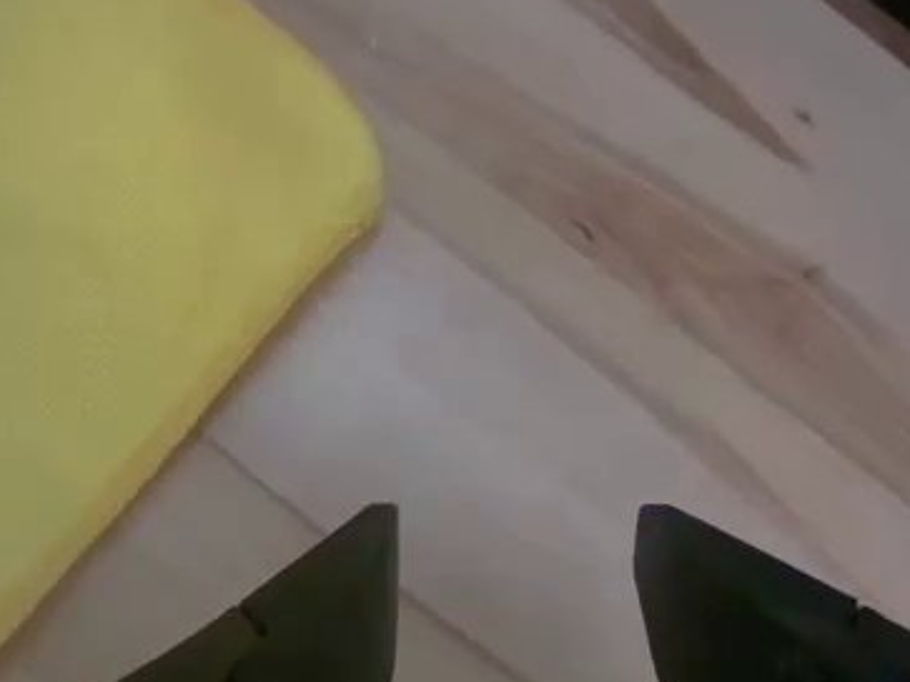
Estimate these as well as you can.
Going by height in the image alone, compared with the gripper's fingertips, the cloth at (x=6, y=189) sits higher.
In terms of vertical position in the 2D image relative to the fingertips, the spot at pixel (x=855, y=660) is further down.
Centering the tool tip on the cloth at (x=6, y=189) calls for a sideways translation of 9.7cm to the left.
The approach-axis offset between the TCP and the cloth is 6.8cm.
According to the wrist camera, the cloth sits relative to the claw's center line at 3.7cm up.
